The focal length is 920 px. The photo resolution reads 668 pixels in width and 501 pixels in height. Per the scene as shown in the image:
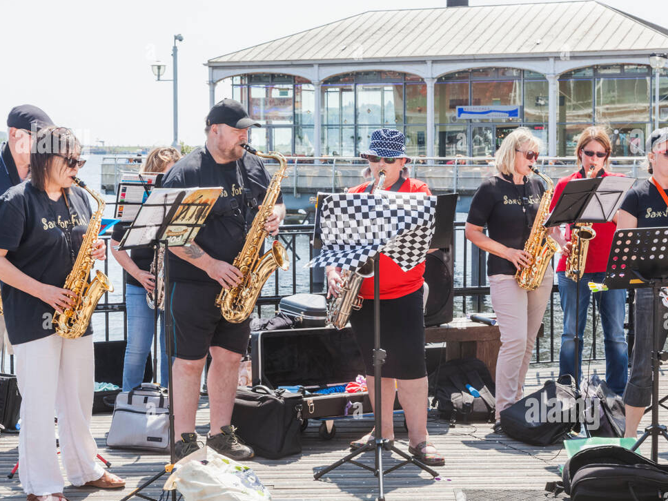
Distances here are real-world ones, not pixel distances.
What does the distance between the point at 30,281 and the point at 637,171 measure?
892 inches

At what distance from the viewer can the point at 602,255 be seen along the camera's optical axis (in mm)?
6435

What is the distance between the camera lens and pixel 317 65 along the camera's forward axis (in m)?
35.3

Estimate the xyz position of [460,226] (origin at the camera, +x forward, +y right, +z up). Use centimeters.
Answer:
(805, 112, 22)

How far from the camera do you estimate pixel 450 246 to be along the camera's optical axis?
6497 millimetres

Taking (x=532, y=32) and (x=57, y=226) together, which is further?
(x=532, y=32)

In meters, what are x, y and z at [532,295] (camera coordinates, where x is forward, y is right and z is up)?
(6.08, 1.32, -0.30)

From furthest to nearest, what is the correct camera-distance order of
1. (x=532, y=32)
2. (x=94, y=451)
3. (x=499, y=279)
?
(x=532, y=32)
(x=499, y=279)
(x=94, y=451)

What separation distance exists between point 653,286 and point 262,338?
8.71ft

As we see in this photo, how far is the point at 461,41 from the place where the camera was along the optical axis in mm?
34568

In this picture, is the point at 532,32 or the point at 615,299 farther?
the point at 532,32

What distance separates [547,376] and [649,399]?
2574mm

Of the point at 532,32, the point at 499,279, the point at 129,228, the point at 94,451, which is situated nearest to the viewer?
the point at 129,228

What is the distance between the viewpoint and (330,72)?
35186 mm

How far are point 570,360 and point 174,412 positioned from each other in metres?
2.91

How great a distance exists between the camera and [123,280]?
7492 millimetres

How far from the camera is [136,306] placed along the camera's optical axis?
21.2ft

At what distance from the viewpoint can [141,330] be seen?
6.50 metres

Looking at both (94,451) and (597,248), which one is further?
(597,248)

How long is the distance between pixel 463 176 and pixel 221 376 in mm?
23303

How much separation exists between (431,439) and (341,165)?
25056mm

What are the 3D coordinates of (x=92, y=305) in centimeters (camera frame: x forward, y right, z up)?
(470, -123, -28)

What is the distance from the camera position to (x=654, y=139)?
5267 millimetres
